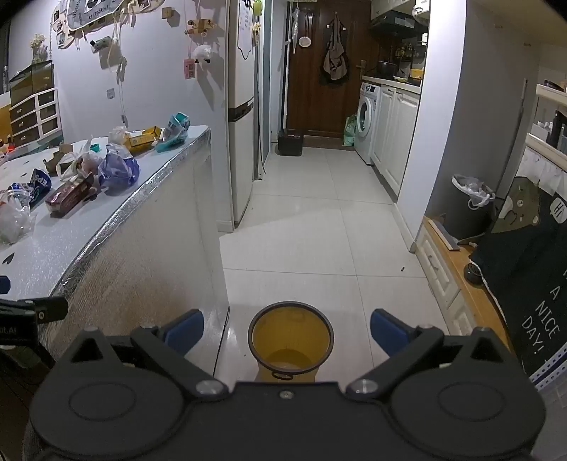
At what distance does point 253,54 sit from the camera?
1261 millimetres

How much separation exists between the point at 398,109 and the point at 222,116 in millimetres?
1330

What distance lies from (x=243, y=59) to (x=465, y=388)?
1461 millimetres

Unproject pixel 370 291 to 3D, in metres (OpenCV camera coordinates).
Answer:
(0.387, 0.217, 1.228)

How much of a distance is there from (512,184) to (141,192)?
1160 mm

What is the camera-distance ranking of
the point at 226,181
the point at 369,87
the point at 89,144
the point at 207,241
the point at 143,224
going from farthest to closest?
the point at 369,87
the point at 226,181
the point at 207,241
the point at 89,144
the point at 143,224

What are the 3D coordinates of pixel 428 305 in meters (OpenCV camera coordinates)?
(0.686, 0.291, 1.160)

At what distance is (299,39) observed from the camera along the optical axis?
7.736 feet

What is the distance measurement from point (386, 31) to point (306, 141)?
170.7cm

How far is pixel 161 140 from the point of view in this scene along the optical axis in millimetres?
518

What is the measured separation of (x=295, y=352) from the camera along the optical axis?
94.9cm

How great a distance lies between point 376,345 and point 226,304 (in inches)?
25.14

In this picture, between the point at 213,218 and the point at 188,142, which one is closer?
the point at 188,142

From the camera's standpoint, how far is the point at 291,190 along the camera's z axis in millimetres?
1997

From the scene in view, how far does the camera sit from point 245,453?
0.036 m

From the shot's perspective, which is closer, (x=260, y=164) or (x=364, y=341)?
(x=364, y=341)

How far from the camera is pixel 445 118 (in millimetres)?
1028

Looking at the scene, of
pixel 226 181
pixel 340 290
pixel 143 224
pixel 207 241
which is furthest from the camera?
pixel 226 181

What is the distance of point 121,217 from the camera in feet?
1.004

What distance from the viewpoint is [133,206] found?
13.19 inches

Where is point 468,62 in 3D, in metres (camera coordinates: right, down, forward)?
(0.814, -0.838, 0.774)

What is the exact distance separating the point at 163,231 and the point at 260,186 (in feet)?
5.379

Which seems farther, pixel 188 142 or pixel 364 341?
pixel 364 341
